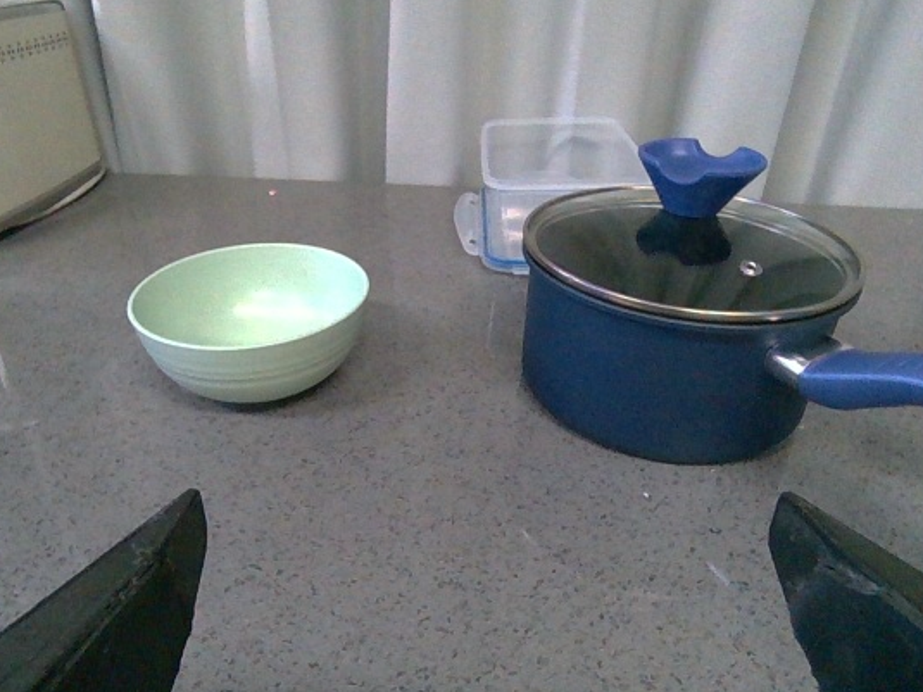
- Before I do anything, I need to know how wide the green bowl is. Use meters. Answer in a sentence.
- My estimate is 0.121 meters.
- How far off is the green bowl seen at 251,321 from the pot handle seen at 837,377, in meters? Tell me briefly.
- 0.325 meters or so.
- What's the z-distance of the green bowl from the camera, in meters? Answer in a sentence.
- Its depth is about 0.443 meters.
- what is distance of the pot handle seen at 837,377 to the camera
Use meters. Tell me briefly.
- Estimated at 0.277 meters.
